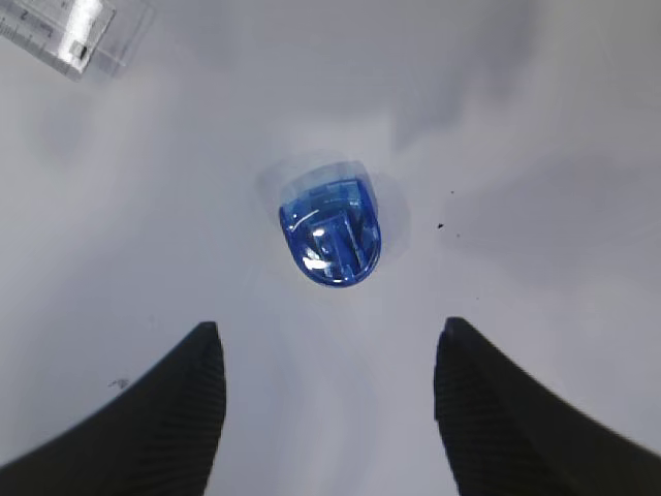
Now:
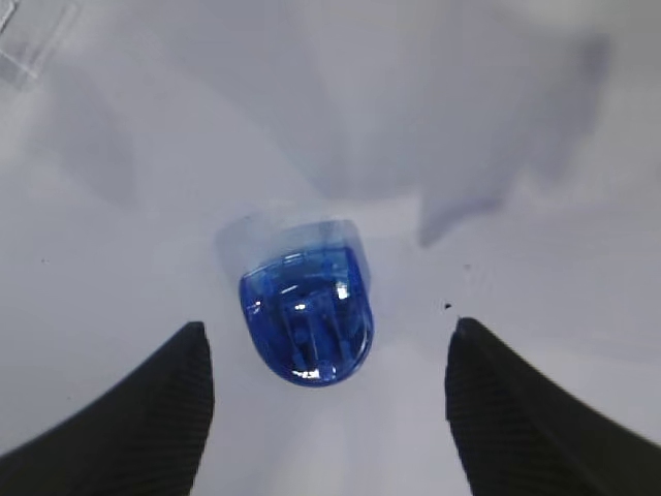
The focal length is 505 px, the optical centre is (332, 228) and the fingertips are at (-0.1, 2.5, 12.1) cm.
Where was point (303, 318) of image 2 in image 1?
[327, 234]
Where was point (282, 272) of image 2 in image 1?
[310, 200]
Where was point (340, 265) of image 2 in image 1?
[354, 193]
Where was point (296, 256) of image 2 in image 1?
[320, 188]
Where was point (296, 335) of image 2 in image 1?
[323, 247]
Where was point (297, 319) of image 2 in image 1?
[323, 235]
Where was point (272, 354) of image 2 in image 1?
[306, 262]
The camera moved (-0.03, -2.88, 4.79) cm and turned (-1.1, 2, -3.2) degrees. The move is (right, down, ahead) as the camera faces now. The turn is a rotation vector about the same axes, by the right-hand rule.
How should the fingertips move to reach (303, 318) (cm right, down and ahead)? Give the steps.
Same point in image 1: (327, 234)
Lens distortion: small
Corrected for the turn = (327, 234) rotated by (1.1, -2, 3.2) degrees = (309, 224)
Shift in y = 224 - 318 = -94 px
Pixels from centre = 224 - 228 = -4 px
Depth = (focal length × move down - pixels from centre × move ahead) / shift = (505 × (-2.88) - (-4) × 4.79) / (-94) = (-1454.4 - (-19.16)) / (-94) = -1435.24 / (-94) = 15.3 cm
Right of the camera = (x - centre x) × depth / focal length = (303 - 332) × 15.3 / 505 = -0.9 cm
Down from the camera = (y - centre y) × depth / focal length = (318 - 228) × 15.3 / 505 = 2.7 cm
Offset = (right, down, depth) - fingertips = (-0.9, 2.7, 15.3) - (-0.1, 2.5, 12.1) = (-0.8, 0.2, 3.2) cm
Would closing now pinch that exact spot? no
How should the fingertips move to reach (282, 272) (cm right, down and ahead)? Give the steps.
Same point in image 1: (310, 200)
Lens distortion: small
Corrected for the turn = (310, 200) rotated by (1.1, -2, 3.2) degrees = (294, 189)
Shift in y = 189 - 272 = -83 px
Pixels from centre = 189 - 228 = -39 px
Depth = (focal length × move down - pixels from centre × move ahead) / shift = (505 × (-2.88) - (-39) × 4.79) / (-83) = (-1454.4 - (-186.81)) / (-83) = -1267.59 / (-83) = 15.3 cm
Right of the camera = (x - centre x) × depth / focal length = (282 - 332) × 15.3 / 505 = -1.5 cm
Down from the camera = (y - centre y) × depth / focal length = (272 - 228) × 15.3 / 505 = 1.3 cm
Offset = (right, down, depth) - fingertips = (-1.5, 1.3, 15.3) - (-0.1, 2.5, 12.1) = (-1.4, -1.2, 3.2) cm
Would closing now pinch that exact spot? no
